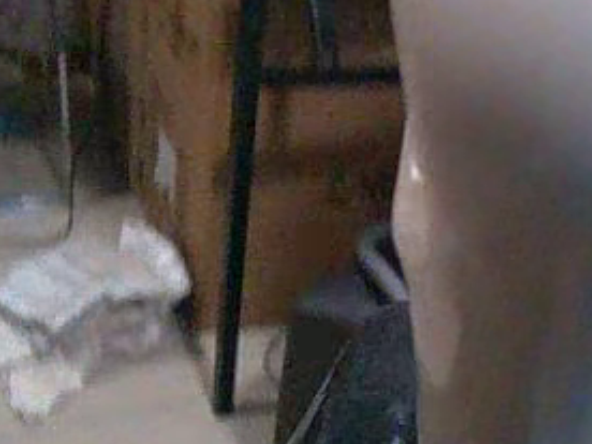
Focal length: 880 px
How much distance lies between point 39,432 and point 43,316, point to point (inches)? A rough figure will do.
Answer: Around 6 in.
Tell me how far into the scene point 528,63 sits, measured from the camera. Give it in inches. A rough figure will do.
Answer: Around 2 in.
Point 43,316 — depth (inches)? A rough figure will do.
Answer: Around 46 in.
